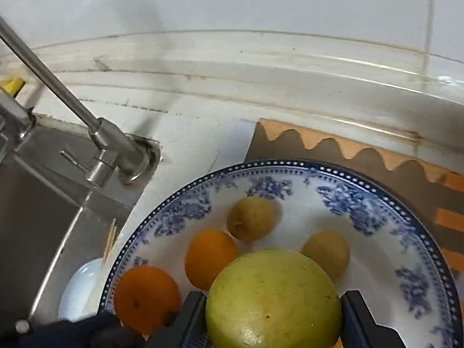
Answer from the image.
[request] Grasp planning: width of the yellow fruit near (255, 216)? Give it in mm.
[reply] 28
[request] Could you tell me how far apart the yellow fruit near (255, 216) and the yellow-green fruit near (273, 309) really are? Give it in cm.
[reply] 9.7
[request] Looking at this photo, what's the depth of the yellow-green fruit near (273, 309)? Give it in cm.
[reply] 9.6
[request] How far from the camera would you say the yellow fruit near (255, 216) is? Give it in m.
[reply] 0.189
